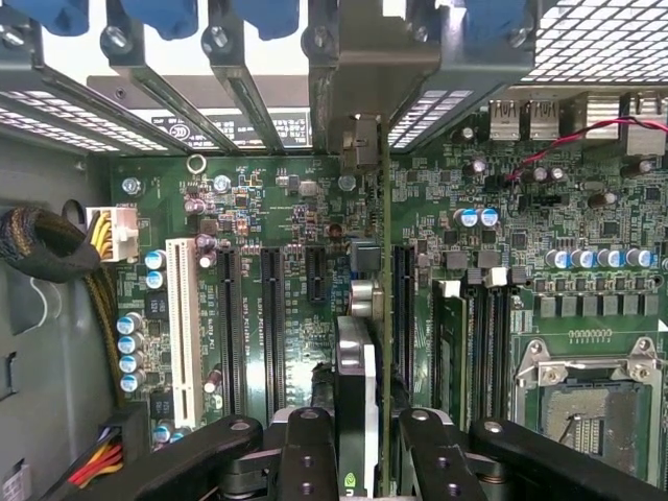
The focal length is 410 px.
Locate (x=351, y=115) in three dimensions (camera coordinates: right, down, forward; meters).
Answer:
(0.006, -0.044, 0.129)

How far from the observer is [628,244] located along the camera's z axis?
0.657ft

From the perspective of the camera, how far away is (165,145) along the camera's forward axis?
16.8 cm

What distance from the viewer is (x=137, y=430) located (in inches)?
7.27

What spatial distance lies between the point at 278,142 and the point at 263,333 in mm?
89

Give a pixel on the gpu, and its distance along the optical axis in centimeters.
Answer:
[361, 365], 12.0 centimeters

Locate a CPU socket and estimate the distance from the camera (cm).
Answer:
(590,402), 20.4 cm

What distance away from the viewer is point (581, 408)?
204 millimetres

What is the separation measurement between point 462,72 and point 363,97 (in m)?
0.030

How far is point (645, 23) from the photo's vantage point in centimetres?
10.9

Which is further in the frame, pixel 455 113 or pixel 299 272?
pixel 299 272

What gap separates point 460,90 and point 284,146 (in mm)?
96

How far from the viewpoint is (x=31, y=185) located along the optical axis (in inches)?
5.81

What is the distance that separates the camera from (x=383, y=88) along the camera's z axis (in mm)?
102

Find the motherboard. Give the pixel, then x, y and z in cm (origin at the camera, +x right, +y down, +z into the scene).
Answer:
(260, 210), at (-3.4, -2.1, 19.2)

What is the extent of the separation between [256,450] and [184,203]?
0.130 metres

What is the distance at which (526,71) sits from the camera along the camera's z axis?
0.087 meters

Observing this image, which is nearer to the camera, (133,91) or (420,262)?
(133,91)

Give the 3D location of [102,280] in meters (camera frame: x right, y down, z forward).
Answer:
(-0.104, 0.011, 0.183)

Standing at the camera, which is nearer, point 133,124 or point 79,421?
point 133,124
